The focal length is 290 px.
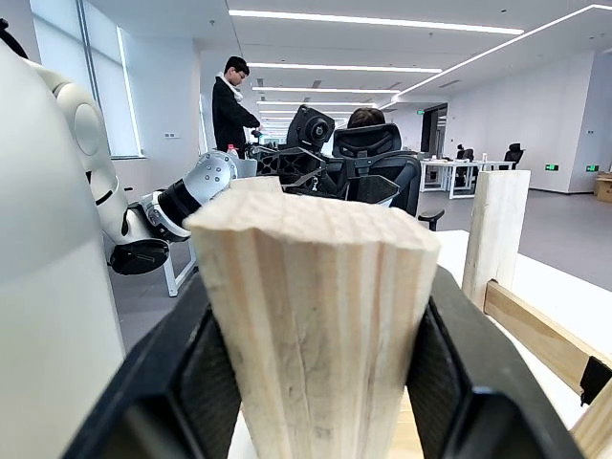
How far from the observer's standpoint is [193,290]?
0.065 meters

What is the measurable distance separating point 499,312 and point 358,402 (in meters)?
0.238

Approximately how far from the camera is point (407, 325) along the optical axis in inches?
2.42

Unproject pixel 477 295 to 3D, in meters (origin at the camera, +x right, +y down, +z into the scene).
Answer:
(0.145, 0.047, 0.264)

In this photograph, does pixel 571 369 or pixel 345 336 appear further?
pixel 571 369

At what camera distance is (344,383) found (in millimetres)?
67

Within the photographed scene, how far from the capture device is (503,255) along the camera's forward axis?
10.11 inches

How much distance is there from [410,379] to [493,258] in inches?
8.97

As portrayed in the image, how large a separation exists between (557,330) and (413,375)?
0.209m

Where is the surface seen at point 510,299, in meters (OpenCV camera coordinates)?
(0.160, 0.047, 0.243)

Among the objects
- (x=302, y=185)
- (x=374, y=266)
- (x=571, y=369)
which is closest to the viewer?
(x=374, y=266)

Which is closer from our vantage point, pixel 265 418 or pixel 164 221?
pixel 265 418

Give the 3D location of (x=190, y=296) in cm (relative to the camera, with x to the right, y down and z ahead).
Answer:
(-2.7, 1.2, 6.3)

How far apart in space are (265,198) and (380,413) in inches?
2.34

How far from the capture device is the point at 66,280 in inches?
7.21

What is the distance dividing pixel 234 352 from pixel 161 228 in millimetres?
356

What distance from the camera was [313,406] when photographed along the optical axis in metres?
0.071

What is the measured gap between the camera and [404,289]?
58 millimetres

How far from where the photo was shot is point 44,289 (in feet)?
0.551

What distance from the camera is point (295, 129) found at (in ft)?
1.033

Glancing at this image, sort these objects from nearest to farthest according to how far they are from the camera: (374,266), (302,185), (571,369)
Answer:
(374,266), (571,369), (302,185)

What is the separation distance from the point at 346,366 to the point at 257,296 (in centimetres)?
2.6

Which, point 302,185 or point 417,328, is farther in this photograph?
point 302,185
